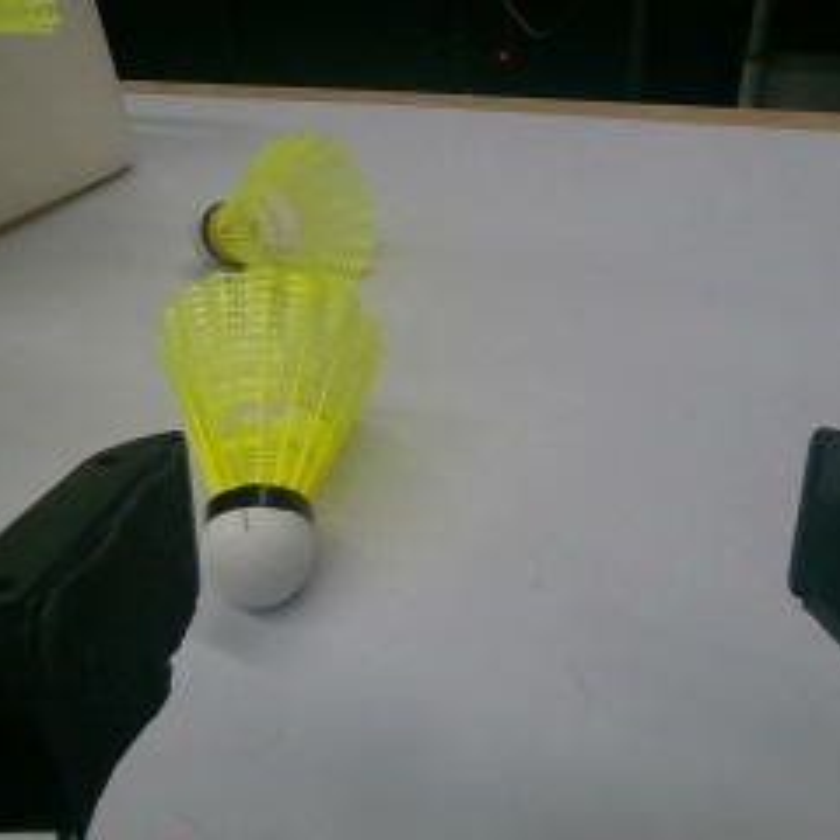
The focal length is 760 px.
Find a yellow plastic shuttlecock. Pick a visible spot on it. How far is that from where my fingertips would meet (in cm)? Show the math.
Where the fingertips would meet: pixel (489, 464), depth: about 11.2 cm
Yellow plastic shuttlecock: pixel (274, 351), depth: about 19.7 cm
Forward = object depth - fingertip depth = 19.7 - 11.2 = 8.5 cm
Right of the fingertips: about -4.9 cm
Down from the fingertips: about -2.4 cm
Total distance = sqrt(forward^2 + right^2 + down^2) = sqrt(8.5^2 + (-4.9)^2 + (-2.4)^2) = 10.1 cm
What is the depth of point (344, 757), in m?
0.15
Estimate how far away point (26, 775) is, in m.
0.06
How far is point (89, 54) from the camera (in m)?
0.41
